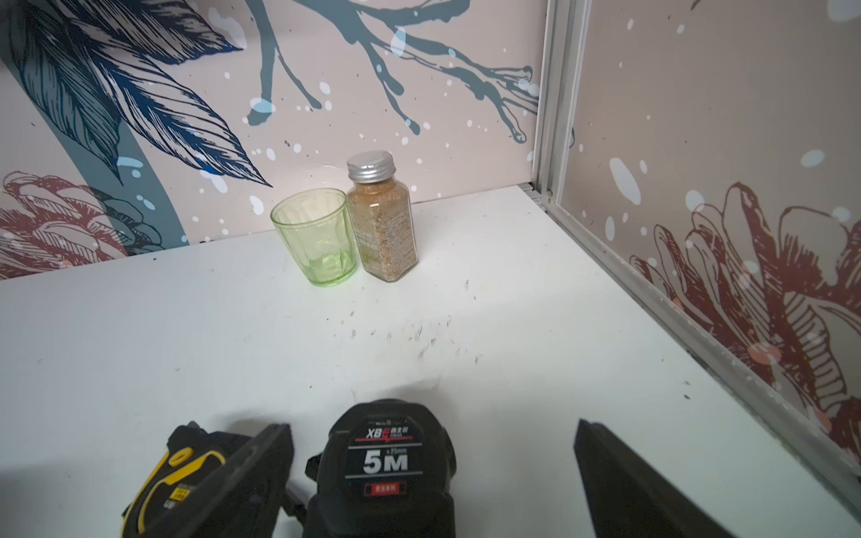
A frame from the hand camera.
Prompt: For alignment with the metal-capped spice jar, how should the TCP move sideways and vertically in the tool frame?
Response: Jog 5.1 centimetres left and 1.8 centimetres up.

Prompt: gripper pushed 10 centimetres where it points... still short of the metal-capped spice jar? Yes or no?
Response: yes

